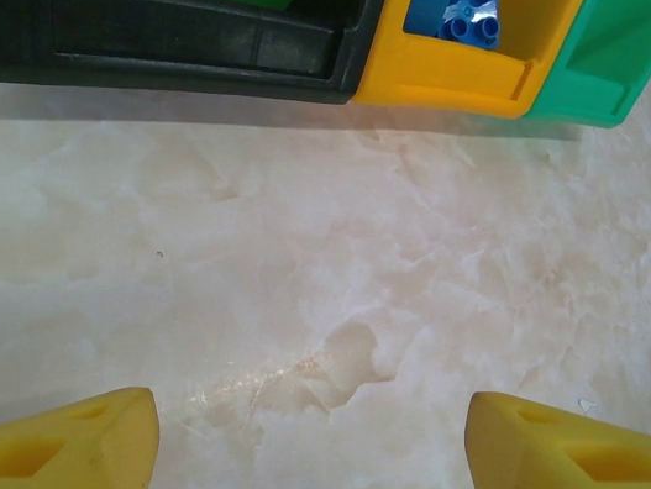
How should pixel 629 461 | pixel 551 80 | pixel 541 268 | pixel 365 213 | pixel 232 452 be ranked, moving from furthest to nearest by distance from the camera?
1. pixel 541 268
2. pixel 551 80
3. pixel 365 213
4. pixel 232 452
5. pixel 629 461

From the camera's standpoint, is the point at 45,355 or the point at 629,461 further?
the point at 45,355

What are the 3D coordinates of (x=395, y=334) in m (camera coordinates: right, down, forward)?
(0.029, 0.037, 0.204)

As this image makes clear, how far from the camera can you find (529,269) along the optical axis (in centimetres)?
27.3

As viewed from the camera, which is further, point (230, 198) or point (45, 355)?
point (230, 198)

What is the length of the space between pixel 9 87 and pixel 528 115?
238 millimetres

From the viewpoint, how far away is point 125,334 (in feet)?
0.470

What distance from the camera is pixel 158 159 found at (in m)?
0.166

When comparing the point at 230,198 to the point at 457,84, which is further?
the point at 457,84

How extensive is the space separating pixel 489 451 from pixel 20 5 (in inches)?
5.57

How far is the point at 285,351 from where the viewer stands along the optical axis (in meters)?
0.172

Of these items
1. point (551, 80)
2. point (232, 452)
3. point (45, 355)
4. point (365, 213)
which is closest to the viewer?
point (45, 355)

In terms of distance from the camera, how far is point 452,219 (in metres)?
0.248

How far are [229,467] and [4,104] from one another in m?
0.131

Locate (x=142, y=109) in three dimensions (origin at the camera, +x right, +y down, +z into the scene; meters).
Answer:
(-0.064, -0.048, 0.168)

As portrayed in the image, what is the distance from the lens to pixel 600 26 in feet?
1.068

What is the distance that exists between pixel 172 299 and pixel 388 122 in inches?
5.61

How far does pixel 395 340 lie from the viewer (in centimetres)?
20.3

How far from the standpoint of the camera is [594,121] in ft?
1.026

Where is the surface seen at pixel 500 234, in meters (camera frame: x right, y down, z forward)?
(0.095, -0.006, 0.268)

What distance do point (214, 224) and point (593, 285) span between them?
25.0 cm

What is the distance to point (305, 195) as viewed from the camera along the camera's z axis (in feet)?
0.651

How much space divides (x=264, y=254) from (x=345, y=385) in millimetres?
57
